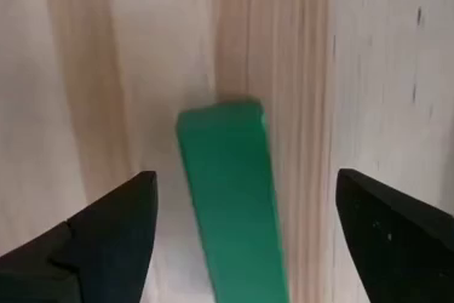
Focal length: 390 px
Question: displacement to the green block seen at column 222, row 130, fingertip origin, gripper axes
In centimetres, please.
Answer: Approximately 0.9 centimeters to the left, 1.4 centimeters up and 0.5 centimeters forward.

